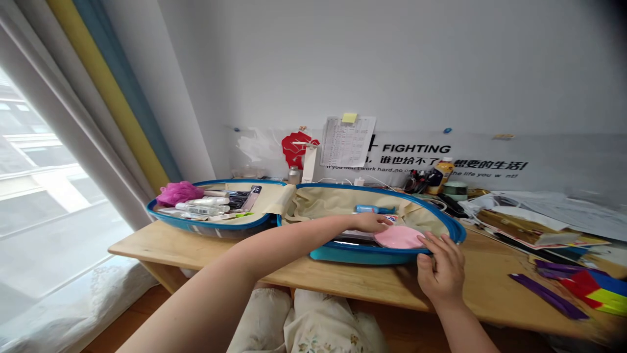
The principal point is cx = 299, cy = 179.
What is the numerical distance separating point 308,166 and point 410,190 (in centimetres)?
51.5

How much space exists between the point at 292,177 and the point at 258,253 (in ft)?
2.116

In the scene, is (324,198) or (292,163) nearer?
(324,198)

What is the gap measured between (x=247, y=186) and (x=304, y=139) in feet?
1.306

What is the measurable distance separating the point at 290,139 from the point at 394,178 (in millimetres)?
595

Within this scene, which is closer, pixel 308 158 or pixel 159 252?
pixel 159 252

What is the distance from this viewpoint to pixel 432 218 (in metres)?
0.430

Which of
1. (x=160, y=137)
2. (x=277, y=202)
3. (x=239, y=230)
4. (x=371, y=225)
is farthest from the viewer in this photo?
(x=160, y=137)

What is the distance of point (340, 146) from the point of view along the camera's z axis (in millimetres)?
757

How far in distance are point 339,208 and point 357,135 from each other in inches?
17.55

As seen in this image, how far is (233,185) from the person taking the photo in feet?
2.139

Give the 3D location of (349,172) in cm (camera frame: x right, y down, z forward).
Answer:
(27.3, -4.9, 83.8)

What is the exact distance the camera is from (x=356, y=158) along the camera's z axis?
2.545 feet

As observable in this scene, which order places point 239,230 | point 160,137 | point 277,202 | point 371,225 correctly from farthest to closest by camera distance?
point 160,137 > point 277,202 > point 239,230 > point 371,225

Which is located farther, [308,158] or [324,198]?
[308,158]

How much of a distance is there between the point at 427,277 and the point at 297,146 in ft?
2.367

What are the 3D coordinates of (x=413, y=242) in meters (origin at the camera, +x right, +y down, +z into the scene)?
(0.247, 0.180, 0.335)

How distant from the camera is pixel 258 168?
2.964ft

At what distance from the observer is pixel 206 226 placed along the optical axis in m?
0.371

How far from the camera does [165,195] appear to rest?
49.1 cm

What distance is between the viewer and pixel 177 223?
1.328ft

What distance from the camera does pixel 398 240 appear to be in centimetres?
34.3

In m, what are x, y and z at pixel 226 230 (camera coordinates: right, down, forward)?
(-0.177, 0.166, 0.377)
